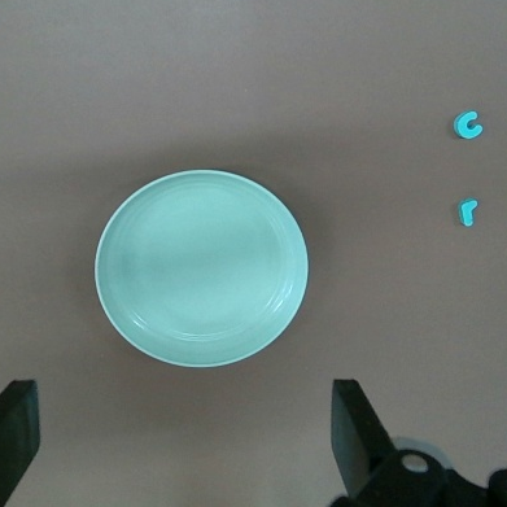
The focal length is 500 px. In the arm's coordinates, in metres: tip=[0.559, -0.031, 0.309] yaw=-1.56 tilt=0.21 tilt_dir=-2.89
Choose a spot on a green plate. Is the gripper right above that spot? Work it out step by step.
Green plate: pixel (204, 266)
Where the gripper would land: (188, 175)
Gap right in the picture ≈ 0.012 m
Gap up in the picture ≈ -0.094 m
Picture right, in the arm's axes = (cos(yaw), sin(yaw)) = (cos(-1.56), sin(-1.56)) = (0.011, -1.000)
Picture up, in the arm's axes = (-sin(yaw), cos(yaw)) = (1.000, 0.011)
Move = gap right * picture right + gap up * picture up = 0.012 * (0.011, -1.000) + (-0.094) * (1.000, 0.011) = (-0.094, -0.013) m
Target = tip + move = (0.559, -0.031) + (-0.094, -0.013) = (0.465, -0.044) m
Distance to move = sqrt((-0.094)^2 + (-0.013)^2) = 0.095 m
Lined up (within 0.02 m)? 0.095 >= 0.02, so no
